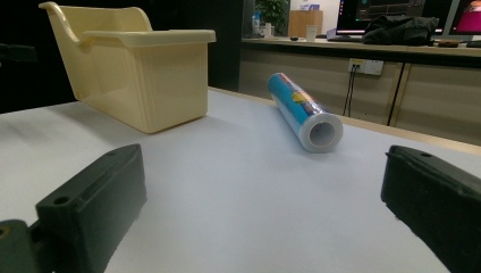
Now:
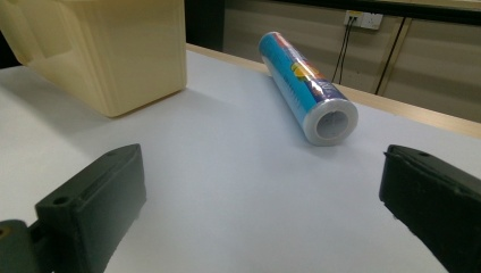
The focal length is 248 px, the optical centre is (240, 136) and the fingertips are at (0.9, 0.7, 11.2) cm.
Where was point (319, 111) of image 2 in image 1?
[310, 122]
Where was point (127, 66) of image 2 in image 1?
[164, 94]
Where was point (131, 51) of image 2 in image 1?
[167, 83]
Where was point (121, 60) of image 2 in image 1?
[161, 90]
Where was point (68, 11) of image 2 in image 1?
[129, 55]
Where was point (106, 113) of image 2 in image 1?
[144, 129]
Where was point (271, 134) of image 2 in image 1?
[274, 145]
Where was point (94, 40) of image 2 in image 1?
[144, 75]
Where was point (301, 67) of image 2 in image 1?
[299, 94]
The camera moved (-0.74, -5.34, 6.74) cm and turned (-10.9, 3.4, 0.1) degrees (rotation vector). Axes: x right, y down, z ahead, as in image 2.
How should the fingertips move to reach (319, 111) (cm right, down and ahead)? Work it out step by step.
In image 1: (310, 122)
Lens distortion: small
Corrected for the turn = (310, 122) rotated by (10.9, -3.4, -0.1) degrees = (296, 74)
Parallax in y = 74 - 111 = -37 px
Pixels from centre = 74 - 136 = -62 px
Depth = (focal length * move down - pixels from centre * move ahead) / parallax = (248 * (-5.34) - (-62) * 6.74) / (-37) = (-1324.32 - (-417.88)) / (-37) = -906.44 / (-37) = 24.5 cm
Right of the camera = (x - centre x) * depth / focal length = (319 - 240) * 24.5 / 248 = 7.8 cm
Down from the camera = (y - centre y) * depth / focal length = (111 - 136) * 24.5 / 248 = -2.5 cm
Offset = (right, down, depth) - fingertips = (7.8, -2.5, 24.5) - (0.9, 0.7, 11.2) = (6.9, -3.2, 13.3) cm
Between the fingers? no
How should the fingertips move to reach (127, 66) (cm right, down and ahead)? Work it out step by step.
In image 1: (164, 94)
Lens distortion: small
Corrected for the turn = (164, 94) rotated by (10.9, -3.4, -0.1) degrees = (143, 42)
Parallax in y = 42 - 66 = -24 px
Pixels from centre = 42 - 136 = -94 px
Depth = (focal length * move down - pixels from centre * move ahead) / parallax = (248 * (-5.34) - (-94) * 6.74) / (-24) = (-1324.32 - (-633.56)) / (-24) = -690.76 / (-24) = 28.8 cm
Right of the camera = (x - centre x) * depth / focal length = (127 - 240) * 28.8 / 248 = -13.1 cm
Down from the camera = (y - centre y) * depth / focal length = (66 - 136) * 28.8 / 248 = -8.1 cm
Offset = (right, down, depth) - fingertips = (-13.1, -8.1, 28.8) - (0.9, 0.7, 11.2) = (-14.0, -8.8, 17.6) cm
Between the fingers? no
